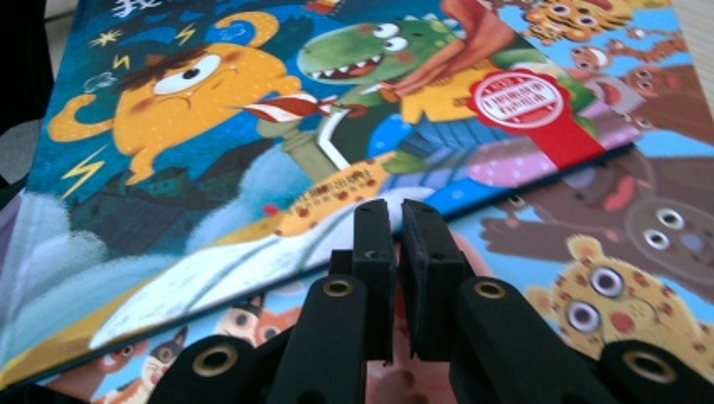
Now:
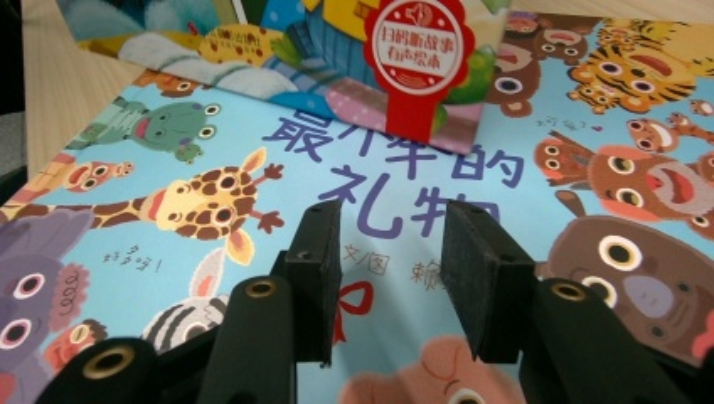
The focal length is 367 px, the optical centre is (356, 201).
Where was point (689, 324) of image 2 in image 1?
[605, 190]
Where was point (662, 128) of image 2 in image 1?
[600, 52]
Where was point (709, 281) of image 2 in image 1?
[624, 160]
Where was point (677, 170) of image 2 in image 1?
[609, 83]
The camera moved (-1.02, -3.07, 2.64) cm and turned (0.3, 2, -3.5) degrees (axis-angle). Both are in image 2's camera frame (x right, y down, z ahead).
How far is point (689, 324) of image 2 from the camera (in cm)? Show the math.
Match in image 1: (605, 190)
Lens distortion: small
Corrected for the turn = (605, 190) rotated by (-0.3, -2, 3.5) degrees = (587, 207)
Disparity in y = 207 − 324 = -117 px
Pixels from centre = 207 − 201 = 6 px
Depth = (focal length × move down − pixels from centre × move ahead) / disparity = (367 × (-3.07) − 6 × 2.64) / (-117) = (-1126.69 − 15.84) / (-117) = -1142.53 / (-117) = 9.8 cm
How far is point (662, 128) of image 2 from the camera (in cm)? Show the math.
Match in image 1: (600, 52)
Lens distortion: small
Corrected for the turn = (600, 52) rotated by (-0.3, -2, 3.5) degrees = (590, 72)
Disparity in x = 590 − 662 = -72 px
Pixels from centre = 590 − 356 = 234 px
Depth = (focal length × move right − pixels from centre × move ahead) / disparity = (367 × (-1.02) − 234 × 2.64) / (-72) = (-374.34 − 617.76) / (-72) = -992.1 / (-72) = 13.8 cm
